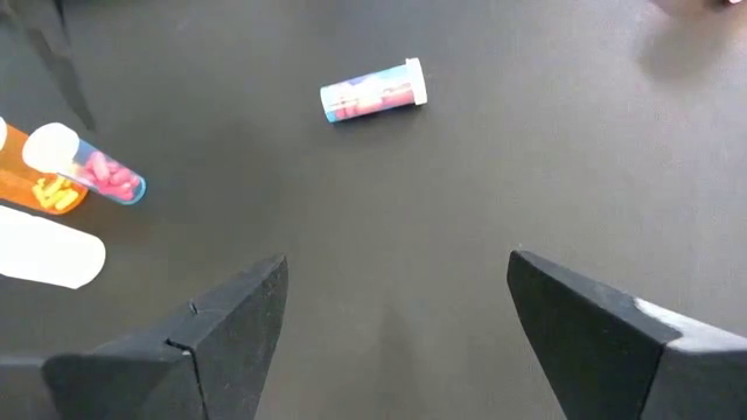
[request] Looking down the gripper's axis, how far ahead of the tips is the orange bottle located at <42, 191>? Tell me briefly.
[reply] 13.8 centimeters from the fingertips.
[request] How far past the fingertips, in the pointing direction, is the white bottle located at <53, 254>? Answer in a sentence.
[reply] I'd say 9.1 centimeters.
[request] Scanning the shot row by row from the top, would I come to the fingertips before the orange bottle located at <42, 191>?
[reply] No.
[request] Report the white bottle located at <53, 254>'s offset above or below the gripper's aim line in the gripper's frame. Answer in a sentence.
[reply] The TCP, moving up or down in the tool frame to center on the white bottle located at <53, 254>, needs to go 4.2 centimeters down.
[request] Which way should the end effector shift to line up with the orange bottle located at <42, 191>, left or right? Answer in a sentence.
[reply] That's left.
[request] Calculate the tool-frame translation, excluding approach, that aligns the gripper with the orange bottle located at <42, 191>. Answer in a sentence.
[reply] You'd move 22.6 centimeters to the left and 2.0 centimeters down.
